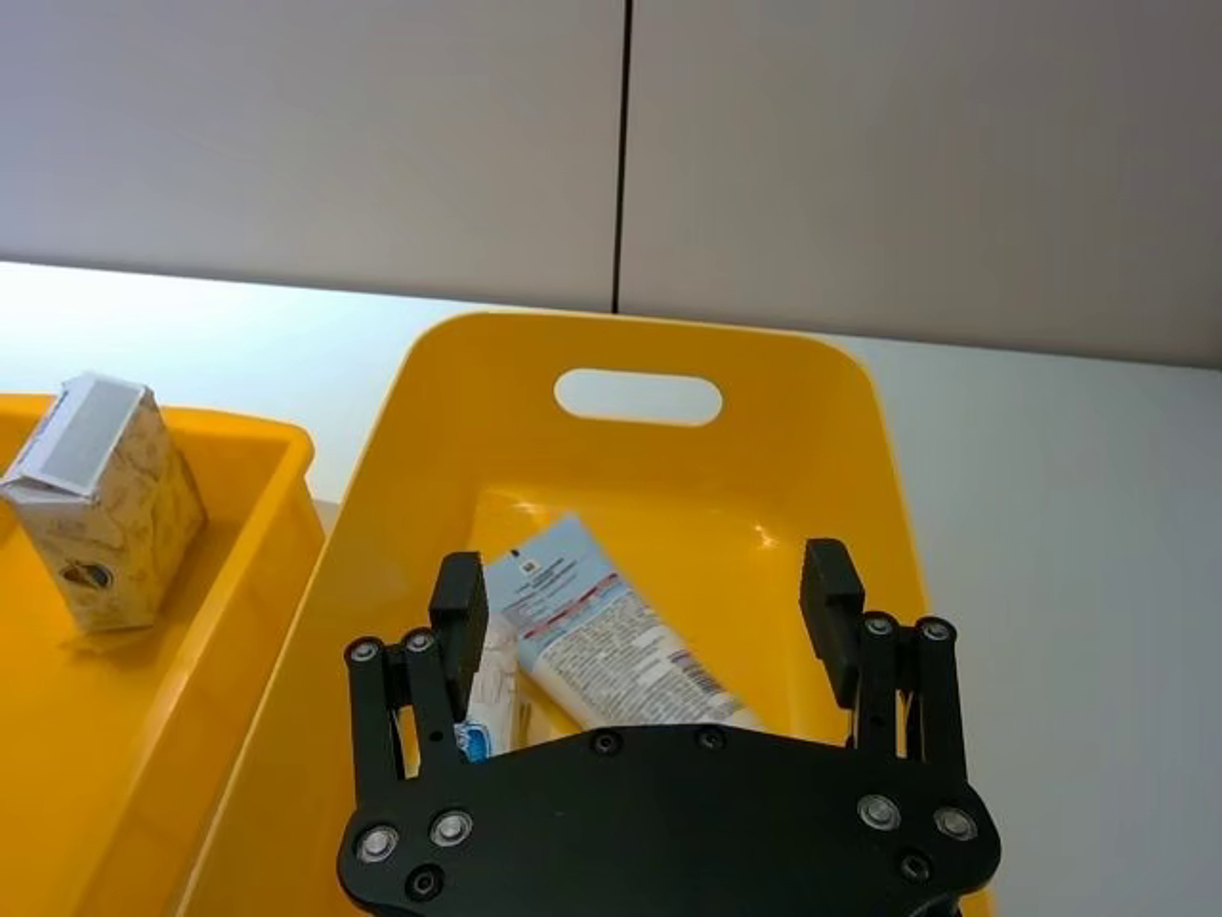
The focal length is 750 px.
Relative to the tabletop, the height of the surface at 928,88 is 17.5 cm.
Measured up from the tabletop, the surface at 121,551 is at 7.2 cm.
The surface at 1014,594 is 0.0 cm above the tabletop.
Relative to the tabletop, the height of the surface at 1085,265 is 8.1 cm.
